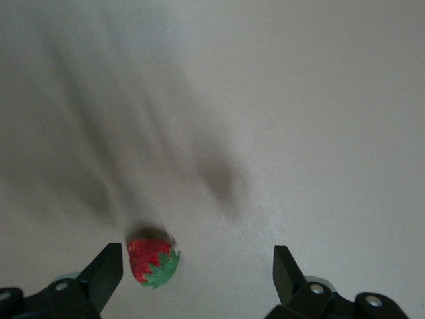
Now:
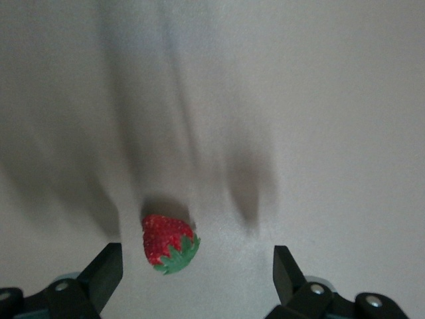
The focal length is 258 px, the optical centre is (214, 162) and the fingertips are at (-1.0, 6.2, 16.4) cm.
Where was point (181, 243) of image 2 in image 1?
[159, 260]
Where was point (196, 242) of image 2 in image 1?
[173, 255]
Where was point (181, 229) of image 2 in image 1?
[158, 248]
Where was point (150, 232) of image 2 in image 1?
[133, 256]
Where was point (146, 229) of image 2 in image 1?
[130, 254]
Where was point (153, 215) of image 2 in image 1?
[134, 240]
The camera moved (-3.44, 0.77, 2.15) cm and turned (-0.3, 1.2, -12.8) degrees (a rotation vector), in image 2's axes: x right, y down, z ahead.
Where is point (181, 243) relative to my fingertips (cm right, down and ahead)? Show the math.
In image 1: (159, 260)
Lens distortion: small
With the camera's turn undone = (159, 260) rotated by (0.3, -1.2, 12.8) degrees = (133, 244)
Parallax in x = 133 − 181 = -48 px
Pixels from centre = 133 − 214 = -81 px
Depth = (focal length × move right − pixels from centre × move ahead) ÷ parallax = (258 × (-3.44) − (-81) × 2.15) ÷ (-48) = (-887.52 − (-174.15)) ÷ (-48) = -713.37 ÷ (-48) = 14.9 cm
Right of the camera = (x − centre x) × depth ÷ focal length = (181 − 214) × 14.9 ÷ 258 = -1.9 cm
Down from the camera = (y − centre y) × depth ÷ focal length = (243 − 162) × 14.9 ÷ 258 = 4.7 cm
From the fingertips = (right, down, depth) − fingertips = (-1.9, 4.7, 14.9) − (-1.0, 6.2, 16.4) = (-0.9, -1.5, -1.5) cm
Between the fingers? maybe
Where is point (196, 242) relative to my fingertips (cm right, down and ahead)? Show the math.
In image 1: (173, 255)
Lens distortion: small
With the camera's turn undone = (173, 255) rotated by (0.3, -1.2, 12.8) degrees = (148, 242)
Parallax in x = 148 − 196 = -48 px
Pixels from centre = 148 − 214 = -66 px
Depth = (focal length × move right − pixels from centre × move ahead) ÷ parallax = (258 × (-3.44) − (-66) × 2.15) ÷ (-48) = (-887.52 − (-141.9)) ÷ (-48) = -745.62 ÷ (-48) = 15.5 cm
Right of the camera = (x − centre x) × depth ÷ focal length = (196 − 214) × 15.5 ÷ 258 = -1.1 cm
Down from the camera = (y − centre y) × depth ÷ focal length = (242 − 162) × 15.5 ÷ 258 = 4.8 cm
From the fingertips = (right, down, depth) − fingertips = (-1.1, 4.8, 15.5) − (-1.0, 6.2, 16.4) = (-0.1, -1.4, -0.9) cm
Between the fingers? maybe
